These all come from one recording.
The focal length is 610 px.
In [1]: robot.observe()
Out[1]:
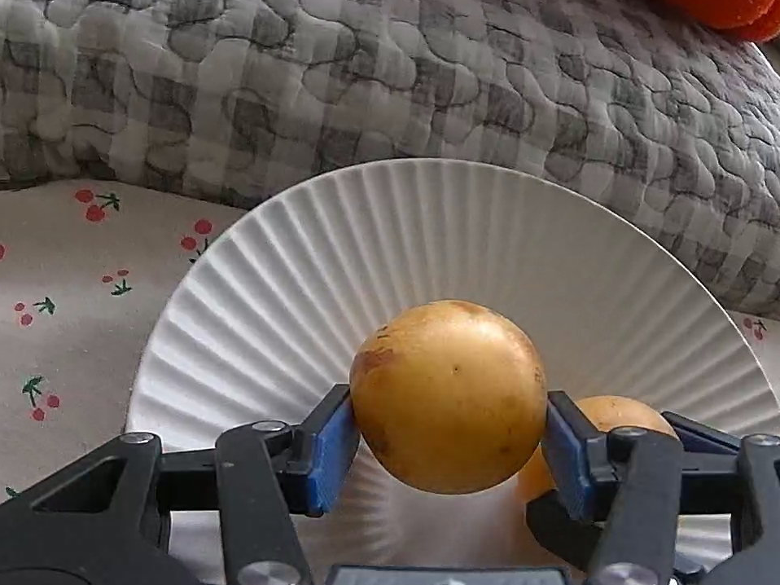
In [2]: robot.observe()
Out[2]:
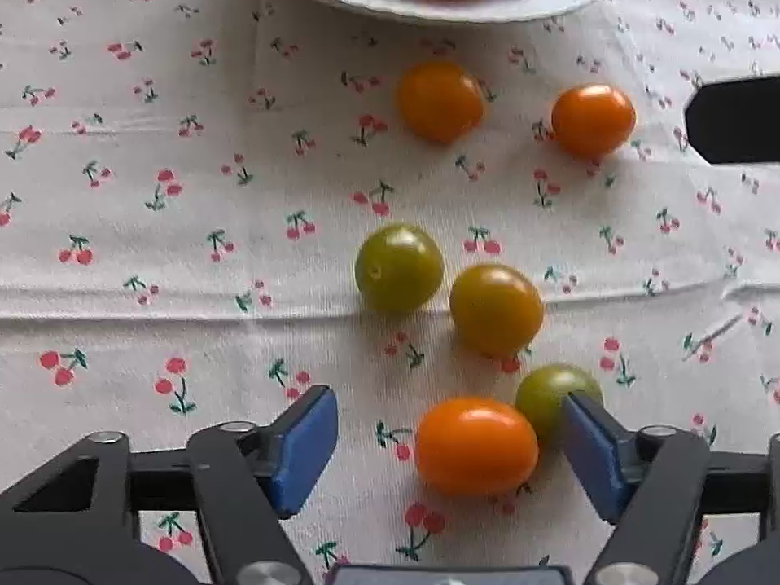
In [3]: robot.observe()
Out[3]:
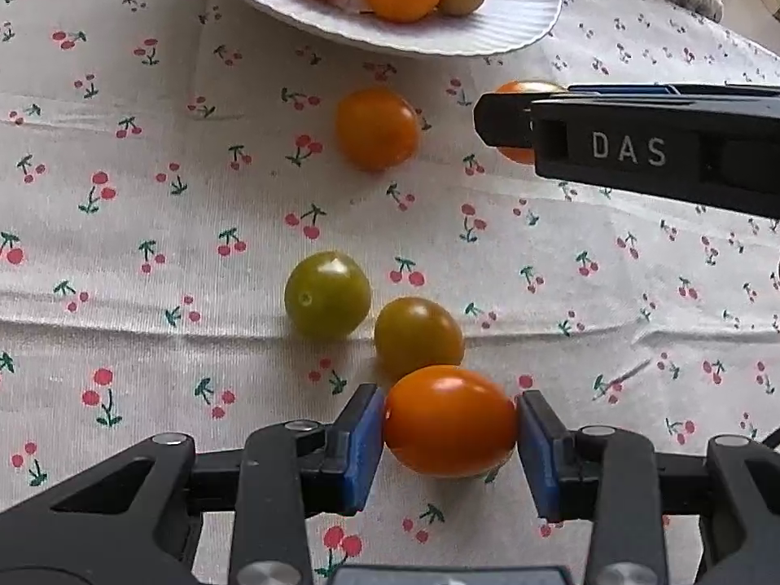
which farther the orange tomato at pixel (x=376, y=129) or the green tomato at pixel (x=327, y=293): The orange tomato
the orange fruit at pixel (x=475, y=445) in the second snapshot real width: 36 mm
